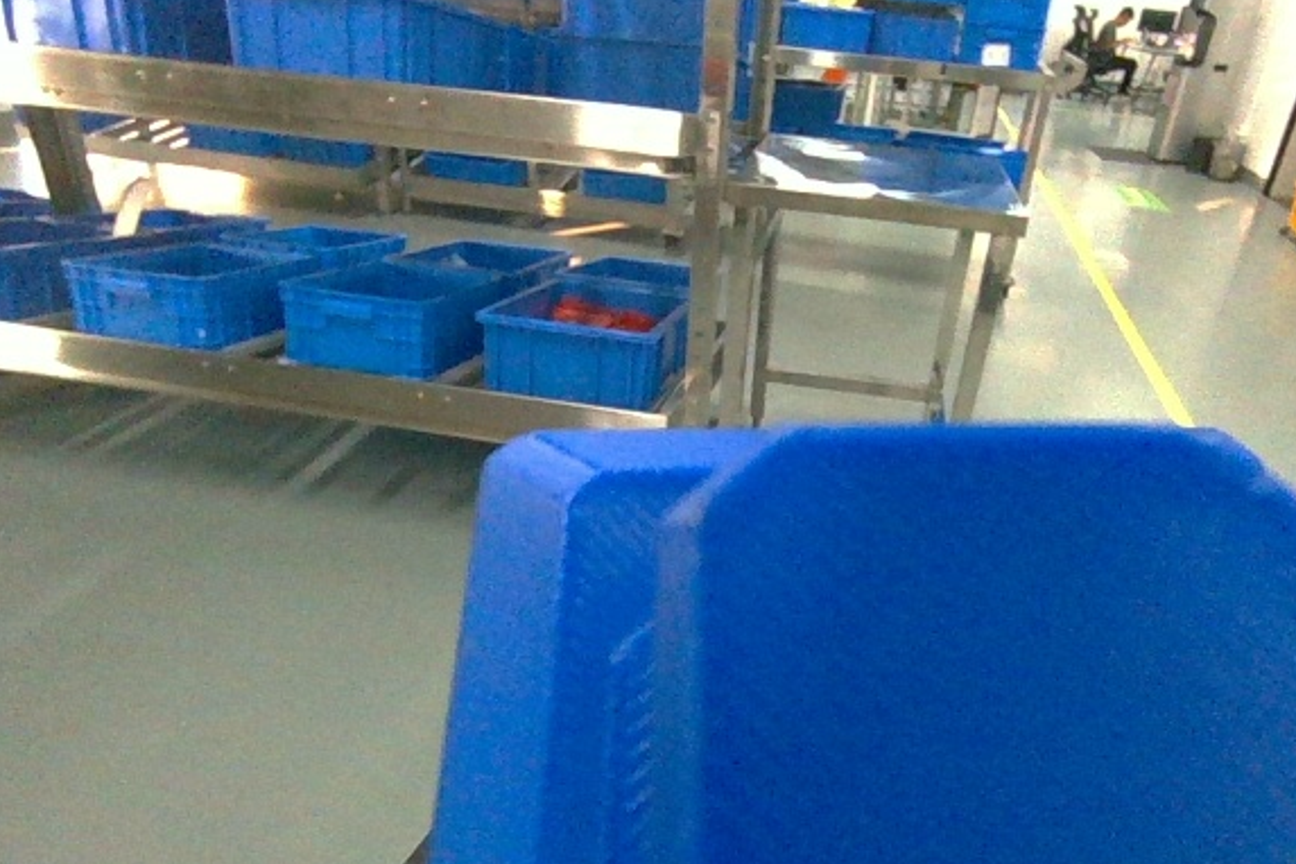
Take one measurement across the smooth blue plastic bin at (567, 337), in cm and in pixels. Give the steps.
Real size ≈ 39.5 cm
Endpoints: (488, 328), (681, 352)
Apparent size = √((681 − 488)² + (352 − 328)²) = 194 px
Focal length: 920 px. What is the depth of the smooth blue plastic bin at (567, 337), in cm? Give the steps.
Distance from the camera = focal length × real size / apparent size = 920 × 39.5 / 194 = 187.3 cm
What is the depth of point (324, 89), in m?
1.555
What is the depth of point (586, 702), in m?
0.069
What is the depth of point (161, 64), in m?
1.580
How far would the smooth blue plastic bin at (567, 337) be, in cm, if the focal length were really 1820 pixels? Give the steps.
Distance from the camera = focal length × real size / apparent size = 1820 × 39.5 / 194 = 370.6 cm
